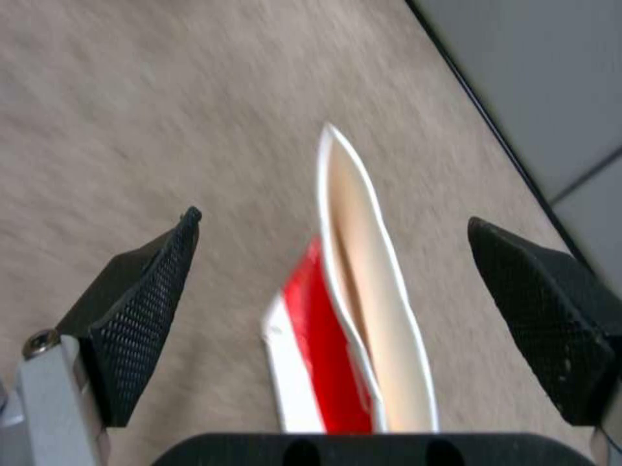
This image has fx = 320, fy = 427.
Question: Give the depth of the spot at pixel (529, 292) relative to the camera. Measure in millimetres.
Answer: ~88 millimetres

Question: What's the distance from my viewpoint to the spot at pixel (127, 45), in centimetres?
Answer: ~18.8 centimetres

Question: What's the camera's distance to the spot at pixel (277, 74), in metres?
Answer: ~0.246 metres

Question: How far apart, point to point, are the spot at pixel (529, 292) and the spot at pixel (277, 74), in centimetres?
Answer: ~21.0 centimetres

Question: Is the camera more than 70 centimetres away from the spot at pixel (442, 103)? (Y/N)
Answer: N

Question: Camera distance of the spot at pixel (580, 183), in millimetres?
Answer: ~562 millimetres

